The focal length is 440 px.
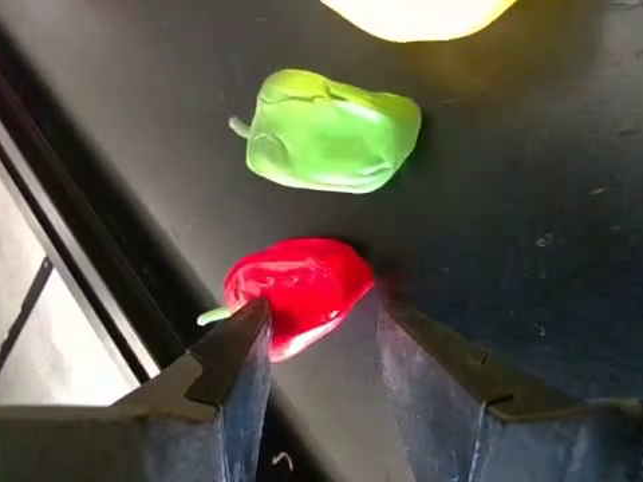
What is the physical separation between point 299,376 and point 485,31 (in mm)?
97

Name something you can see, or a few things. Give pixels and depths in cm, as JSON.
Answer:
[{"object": "small red pepper", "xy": [300, 284], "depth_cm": 10.0}, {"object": "green pepper", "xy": [331, 129], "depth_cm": 8.5}]

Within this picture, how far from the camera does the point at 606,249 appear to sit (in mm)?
84

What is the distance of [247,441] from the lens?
2.85 inches

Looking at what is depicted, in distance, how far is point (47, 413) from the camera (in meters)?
0.033

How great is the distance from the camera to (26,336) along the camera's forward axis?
193.5cm

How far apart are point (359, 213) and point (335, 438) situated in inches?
2.55

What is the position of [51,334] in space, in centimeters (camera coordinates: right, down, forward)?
(-118.7, 40.9, 181.2)

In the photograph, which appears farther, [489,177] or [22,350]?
[22,350]

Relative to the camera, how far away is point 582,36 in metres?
0.080

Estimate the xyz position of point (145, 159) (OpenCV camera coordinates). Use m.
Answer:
(-0.058, -0.027, 0.140)

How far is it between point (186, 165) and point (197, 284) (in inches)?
1.50

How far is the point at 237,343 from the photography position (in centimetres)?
7.5

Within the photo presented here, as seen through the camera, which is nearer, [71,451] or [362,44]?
[71,451]

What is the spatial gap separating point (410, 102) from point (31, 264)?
7.010 feet

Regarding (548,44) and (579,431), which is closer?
(579,431)

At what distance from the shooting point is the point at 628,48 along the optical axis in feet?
0.254

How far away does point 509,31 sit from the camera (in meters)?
0.085
